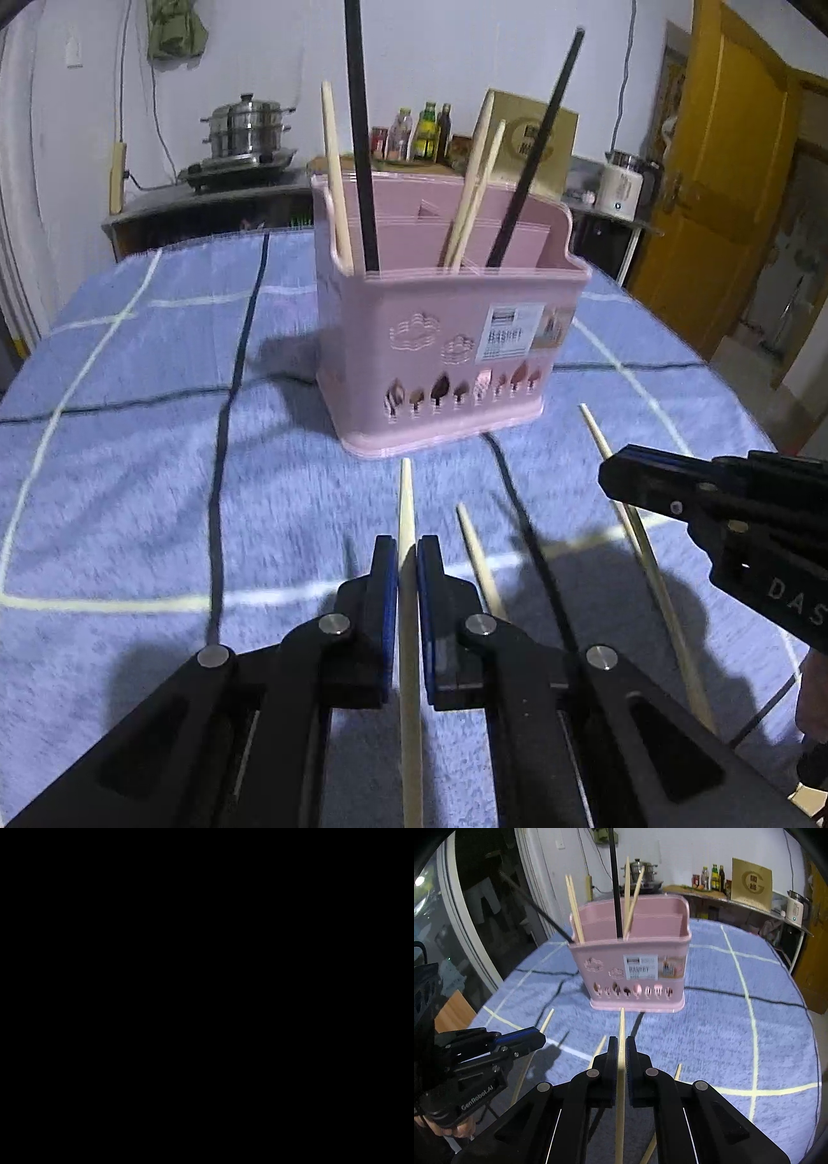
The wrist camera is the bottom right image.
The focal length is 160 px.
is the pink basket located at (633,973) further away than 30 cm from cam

No.

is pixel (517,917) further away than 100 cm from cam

Yes.

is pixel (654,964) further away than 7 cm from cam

Yes.

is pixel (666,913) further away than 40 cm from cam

No.

